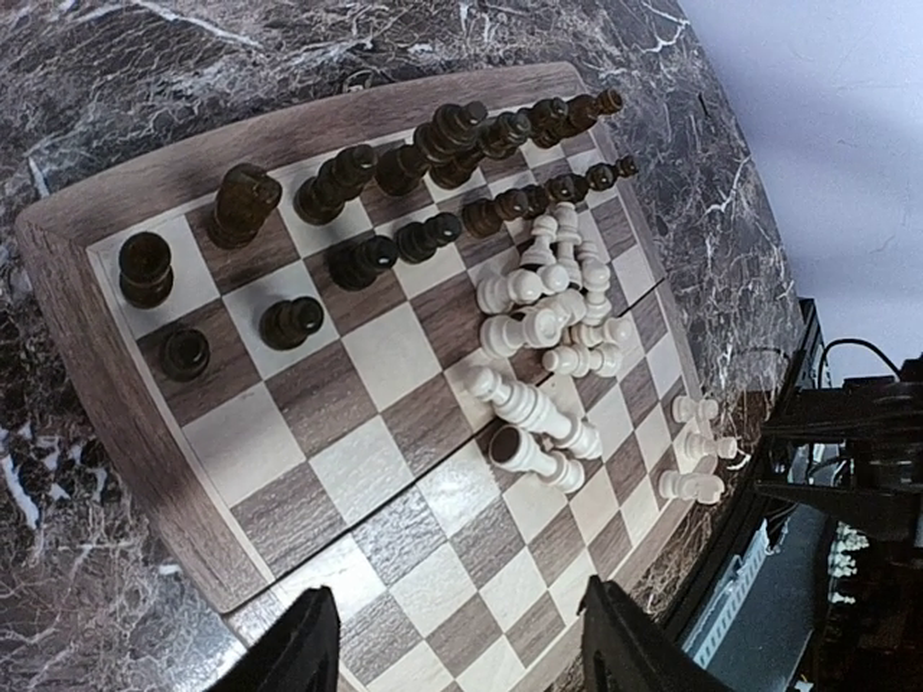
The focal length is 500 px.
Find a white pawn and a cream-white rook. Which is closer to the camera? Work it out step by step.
White pawn: at (703, 489), depth: about 24.3 cm
Cream-white rook: at (517, 402), depth: about 18.6 cm
Depths: 18.6 < 24.3
Answer: cream-white rook
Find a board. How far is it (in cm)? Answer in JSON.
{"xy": [322, 462], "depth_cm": 15.8}
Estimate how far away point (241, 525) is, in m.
0.140
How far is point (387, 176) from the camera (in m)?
0.173
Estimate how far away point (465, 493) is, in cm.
18.8
